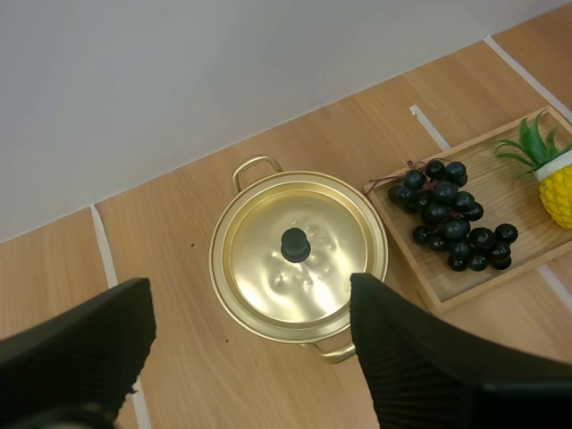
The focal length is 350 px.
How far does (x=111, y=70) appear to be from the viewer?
0.321 meters

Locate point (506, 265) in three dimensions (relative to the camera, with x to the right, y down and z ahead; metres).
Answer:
(0.220, 0.054, 0.355)

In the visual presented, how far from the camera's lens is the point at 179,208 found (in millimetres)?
451

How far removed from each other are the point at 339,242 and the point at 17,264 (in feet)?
1.358

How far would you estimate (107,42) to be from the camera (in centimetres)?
29.8

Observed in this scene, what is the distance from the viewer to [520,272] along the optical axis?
0.351 m

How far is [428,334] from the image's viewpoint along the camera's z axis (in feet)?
0.241

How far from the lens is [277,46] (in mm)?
380

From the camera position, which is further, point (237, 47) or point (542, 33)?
point (542, 33)

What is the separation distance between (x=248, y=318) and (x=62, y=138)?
270 millimetres

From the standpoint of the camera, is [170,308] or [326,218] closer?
[326,218]

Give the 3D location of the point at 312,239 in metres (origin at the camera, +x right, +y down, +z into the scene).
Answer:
(0.019, 0.025, 0.332)

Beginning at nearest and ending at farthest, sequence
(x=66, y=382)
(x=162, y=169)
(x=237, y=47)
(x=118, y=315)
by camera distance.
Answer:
(x=66, y=382) → (x=118, y=315) → (x=237, y=47) → (x=162, y=169)

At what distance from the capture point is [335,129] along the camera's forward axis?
478mm

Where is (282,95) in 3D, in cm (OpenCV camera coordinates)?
(-1.2, -15.2, 44.6)

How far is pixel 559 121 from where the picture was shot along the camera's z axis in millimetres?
418

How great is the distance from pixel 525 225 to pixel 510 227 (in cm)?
5.6

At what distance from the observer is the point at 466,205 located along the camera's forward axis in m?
0.346

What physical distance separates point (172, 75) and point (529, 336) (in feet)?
1.471

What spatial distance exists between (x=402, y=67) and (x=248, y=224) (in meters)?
0.335

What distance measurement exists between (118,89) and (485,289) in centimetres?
41.8

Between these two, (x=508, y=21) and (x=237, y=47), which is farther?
(x=508, y=21)

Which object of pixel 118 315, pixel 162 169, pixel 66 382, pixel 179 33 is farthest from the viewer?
pixel 162 169
